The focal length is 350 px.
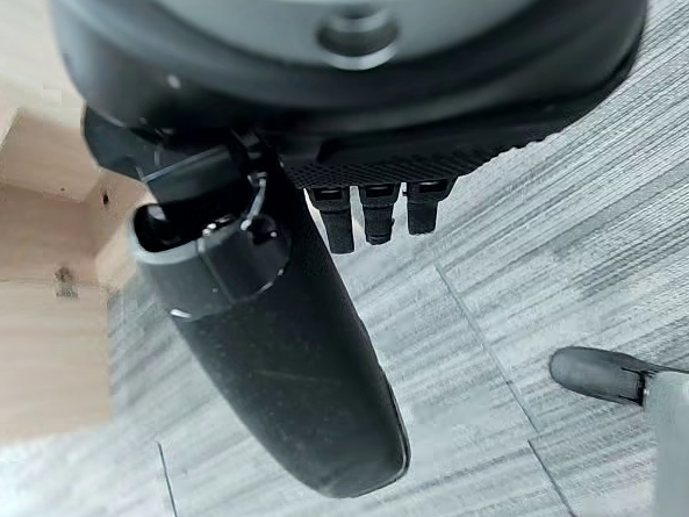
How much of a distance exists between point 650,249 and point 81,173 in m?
1.39

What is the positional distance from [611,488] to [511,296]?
0.28 m

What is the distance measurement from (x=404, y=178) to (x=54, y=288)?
1.24m

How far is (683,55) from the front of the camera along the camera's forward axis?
49.0 centimetres

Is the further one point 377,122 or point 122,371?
point 122,371

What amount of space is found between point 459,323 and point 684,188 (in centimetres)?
34.5

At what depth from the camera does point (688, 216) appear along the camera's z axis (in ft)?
1.54

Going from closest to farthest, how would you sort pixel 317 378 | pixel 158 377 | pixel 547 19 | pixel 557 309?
pixel 547 19 < pixel 317 378 < pixel 557 309 < pixel 158 377

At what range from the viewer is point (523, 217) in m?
0.56

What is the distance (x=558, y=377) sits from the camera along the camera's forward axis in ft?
1.69

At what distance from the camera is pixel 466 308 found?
0.59 metres

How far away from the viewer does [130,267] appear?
3.554 ft

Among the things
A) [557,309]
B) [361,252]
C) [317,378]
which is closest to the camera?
[317,378]

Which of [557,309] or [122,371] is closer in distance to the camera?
[557,309]

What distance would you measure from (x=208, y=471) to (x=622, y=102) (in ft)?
3.59

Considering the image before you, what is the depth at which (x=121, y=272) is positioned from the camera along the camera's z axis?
3.545ft

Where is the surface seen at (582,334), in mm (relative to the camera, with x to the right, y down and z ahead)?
(340, 108, 513)

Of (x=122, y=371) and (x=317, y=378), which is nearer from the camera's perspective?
(x=317, y=378)

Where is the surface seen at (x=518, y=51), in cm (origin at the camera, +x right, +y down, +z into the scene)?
(2.4, -2.9, 5.1)

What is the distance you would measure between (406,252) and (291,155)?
1.979 feet

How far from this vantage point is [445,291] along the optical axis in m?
0.61

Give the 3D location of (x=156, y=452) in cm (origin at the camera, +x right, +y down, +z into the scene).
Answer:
(-52.2, 53.7, 96.6)

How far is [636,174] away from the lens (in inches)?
19.72
